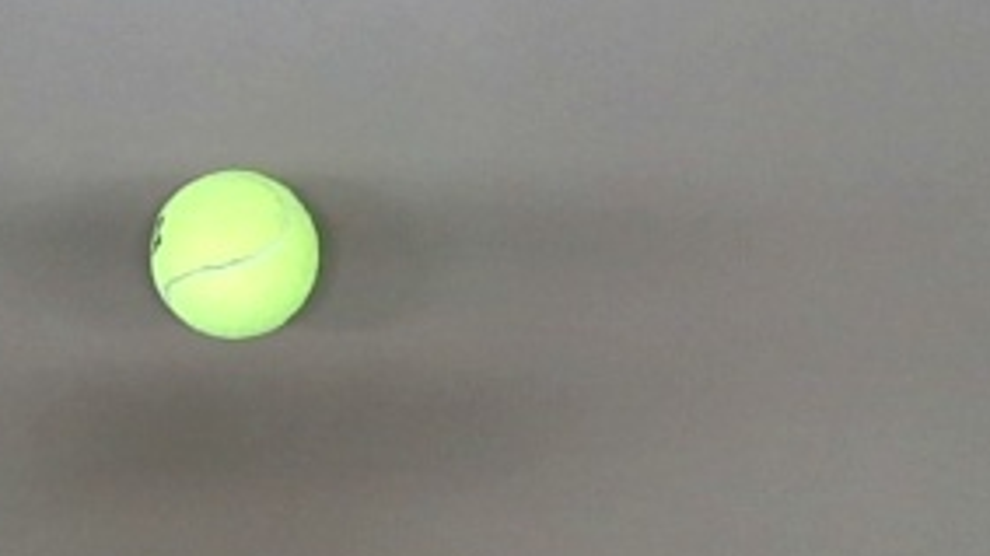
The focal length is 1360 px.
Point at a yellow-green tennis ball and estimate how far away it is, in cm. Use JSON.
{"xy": [236, 257], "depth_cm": 49.9}
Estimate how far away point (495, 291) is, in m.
0.566
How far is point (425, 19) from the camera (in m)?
0.546
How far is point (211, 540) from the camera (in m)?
0.578
